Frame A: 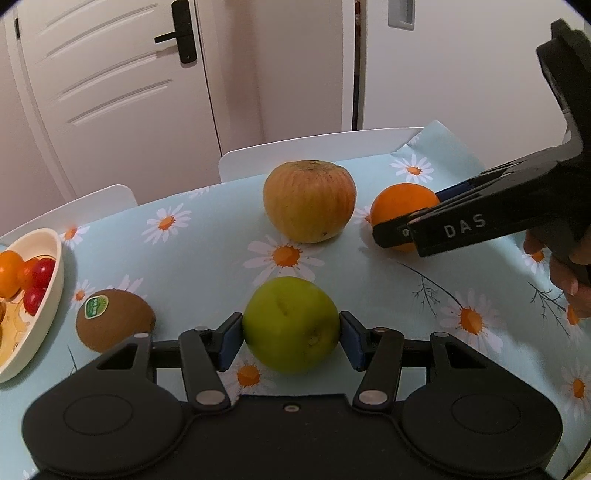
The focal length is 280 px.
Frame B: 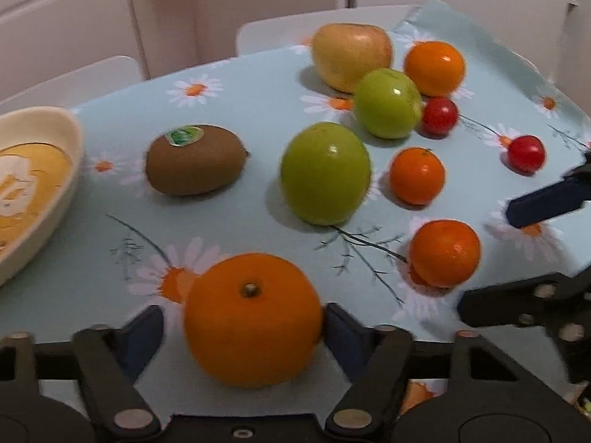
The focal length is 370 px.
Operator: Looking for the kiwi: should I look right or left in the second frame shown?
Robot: Left.
